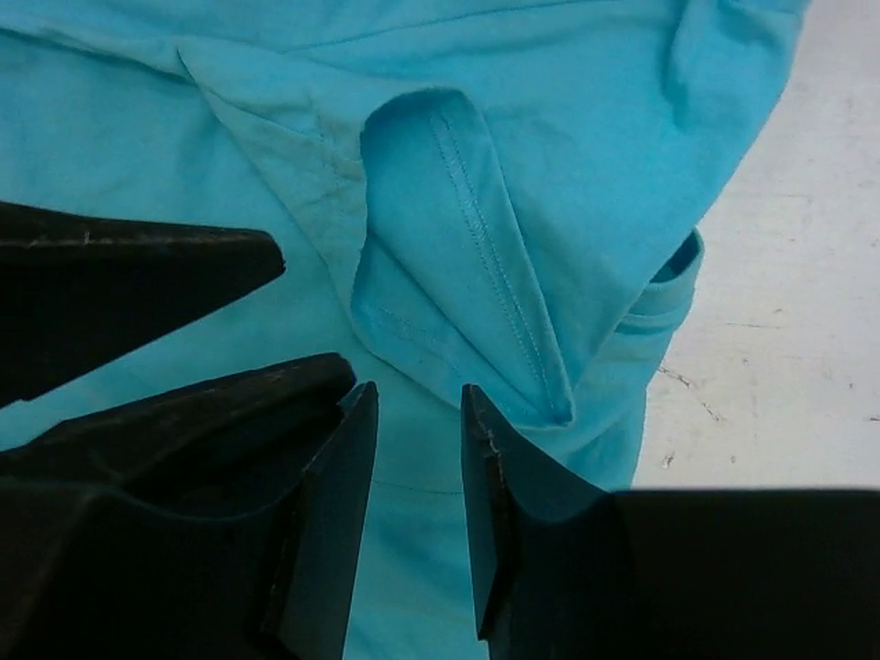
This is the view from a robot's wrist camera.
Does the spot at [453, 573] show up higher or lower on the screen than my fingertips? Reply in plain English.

In the image, the spot at [453, 573] appears lower than the fingertips.

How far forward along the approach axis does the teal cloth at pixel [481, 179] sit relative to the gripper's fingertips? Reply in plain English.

Moving straight along its axis, the tool tip reaches the level of the teal cloth after 8.4cm.

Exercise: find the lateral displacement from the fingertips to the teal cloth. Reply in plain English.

I need to move sideways to line up with the teal cloth, and the move is 2.1cm to the right.

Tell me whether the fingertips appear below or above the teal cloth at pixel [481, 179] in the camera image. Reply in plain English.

The fingertips appear below the teal cloth at pixel [481, 179] in the camera image.

